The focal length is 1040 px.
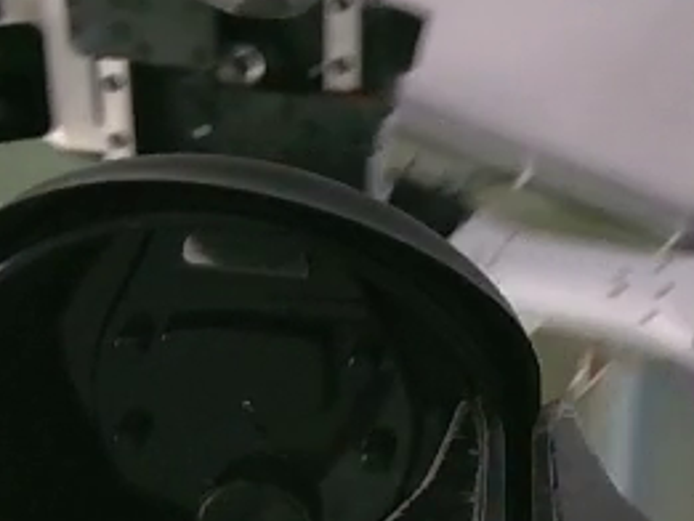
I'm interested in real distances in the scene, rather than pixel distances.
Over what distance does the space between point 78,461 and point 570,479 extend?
3.49 inches

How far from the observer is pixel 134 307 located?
0.16m

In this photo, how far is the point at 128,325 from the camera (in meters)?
0.16

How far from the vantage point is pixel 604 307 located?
2.051 ft

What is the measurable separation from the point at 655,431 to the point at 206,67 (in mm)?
767

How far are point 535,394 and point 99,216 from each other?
6.0 centimetres

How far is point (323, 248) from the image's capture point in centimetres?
13.4

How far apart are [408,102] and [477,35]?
0.353 feet

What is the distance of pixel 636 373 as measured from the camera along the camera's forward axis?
3.613ft

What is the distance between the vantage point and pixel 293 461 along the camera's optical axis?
0.526ft

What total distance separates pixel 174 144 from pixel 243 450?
0.767 feet

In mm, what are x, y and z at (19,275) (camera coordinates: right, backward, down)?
(-42, -144, 2)

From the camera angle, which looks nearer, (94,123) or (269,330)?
(269,330)

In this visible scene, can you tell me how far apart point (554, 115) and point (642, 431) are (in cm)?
34.1

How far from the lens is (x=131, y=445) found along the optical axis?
16.5cm

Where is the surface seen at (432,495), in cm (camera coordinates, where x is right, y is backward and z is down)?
(0.8, -10.2, 2.3)

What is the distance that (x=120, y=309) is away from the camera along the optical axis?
0.16 m

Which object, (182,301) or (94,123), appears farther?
(94,123)

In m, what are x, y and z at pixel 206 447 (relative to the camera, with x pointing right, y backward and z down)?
(-0.021, -0.163, 0.028)

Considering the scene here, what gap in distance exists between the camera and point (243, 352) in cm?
15.6
